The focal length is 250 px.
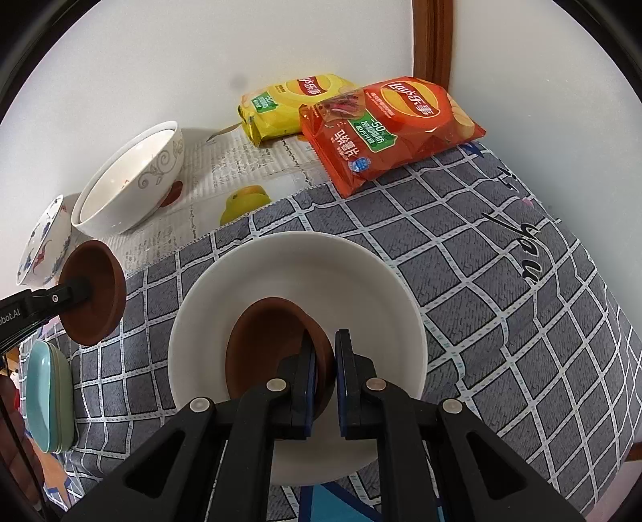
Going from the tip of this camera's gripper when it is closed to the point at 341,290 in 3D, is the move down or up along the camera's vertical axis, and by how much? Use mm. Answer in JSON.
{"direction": "up", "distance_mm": 27}

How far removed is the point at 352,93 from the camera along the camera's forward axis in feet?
0.652

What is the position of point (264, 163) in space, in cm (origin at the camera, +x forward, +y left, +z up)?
(26.3, 7.2, 12.9)

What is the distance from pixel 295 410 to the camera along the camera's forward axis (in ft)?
0.228

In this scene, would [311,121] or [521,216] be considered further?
[311,121]

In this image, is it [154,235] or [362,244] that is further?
[154,235]

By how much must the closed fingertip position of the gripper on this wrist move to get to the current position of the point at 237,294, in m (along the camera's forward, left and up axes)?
(0.004, 0.051, 0.025)

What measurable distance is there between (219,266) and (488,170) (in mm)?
289

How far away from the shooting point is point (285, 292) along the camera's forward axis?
141 millimetres

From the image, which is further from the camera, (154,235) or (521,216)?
(154,235)

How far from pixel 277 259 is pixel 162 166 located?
201mm

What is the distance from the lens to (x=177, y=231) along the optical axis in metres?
0.220

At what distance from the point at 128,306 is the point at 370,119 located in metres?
0.296

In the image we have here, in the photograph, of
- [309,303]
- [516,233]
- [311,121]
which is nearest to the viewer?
[309,303]

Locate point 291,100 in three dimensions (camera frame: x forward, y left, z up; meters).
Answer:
(0.253, 0.043, 0.217)

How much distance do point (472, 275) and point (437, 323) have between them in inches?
1.89

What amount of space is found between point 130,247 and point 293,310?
24.2 centimetres

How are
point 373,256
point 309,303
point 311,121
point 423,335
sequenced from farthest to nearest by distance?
point 311,121 → point 309,303 → point 373,256 → point 423,335

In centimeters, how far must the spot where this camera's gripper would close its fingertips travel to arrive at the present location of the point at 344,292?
2.8

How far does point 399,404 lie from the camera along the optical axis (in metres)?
0.067

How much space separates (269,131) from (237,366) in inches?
10.25

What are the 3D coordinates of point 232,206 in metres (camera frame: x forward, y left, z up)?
(0.222, 0.090, 0.065)

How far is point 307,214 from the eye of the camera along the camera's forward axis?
20.4cm

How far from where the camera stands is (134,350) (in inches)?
6.53

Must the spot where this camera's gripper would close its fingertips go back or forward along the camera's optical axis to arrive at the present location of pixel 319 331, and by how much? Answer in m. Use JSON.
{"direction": "back", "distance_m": 0.022}

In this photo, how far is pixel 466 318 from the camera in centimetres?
14.0

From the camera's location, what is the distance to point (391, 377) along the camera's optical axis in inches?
4.20
